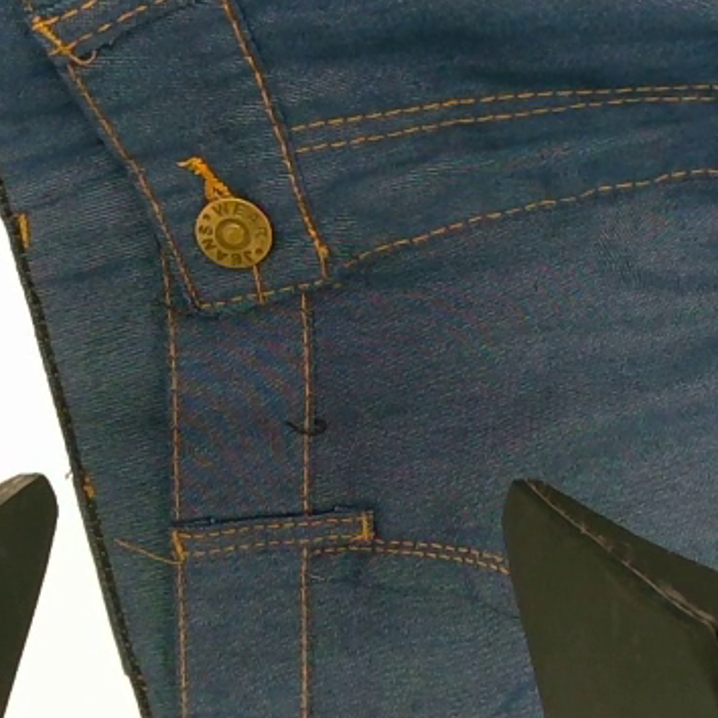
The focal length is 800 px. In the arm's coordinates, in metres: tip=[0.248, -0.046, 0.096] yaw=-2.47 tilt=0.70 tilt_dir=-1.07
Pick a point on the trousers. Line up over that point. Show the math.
Trousers: at (581, 268)
Spot straight below the gripper: (251, 406)
Gap right in the picture ≈ 0.097 m
Gap up in the picture ≈ 0.039 m
Picture right, in the arm's axes = (cos(yaw), sin(yaw)) = (cos(-2.47), sin(-2.47)) = (-0.783, -0.622)
Picture up, in the arm's axes = (-sin(yaw), cos(yaw)) = (0.622, -0.783)
Move = gap right × picture right + gap up × picture up = 0.097 × (-0.783, -0.622) + 0.039 × (0.622, -0.783) = (-0.052, -0.091) m
Goal = tip + move = (0.248, -0.046) + (-0.052, -0.091) = (0.196, -0.137) m
Distance to move = √((-0.052)² + (-0.091)²) = 0.105 m
Already lined up (within 0.02 m)? 0.105 ≥ 0.02, so no
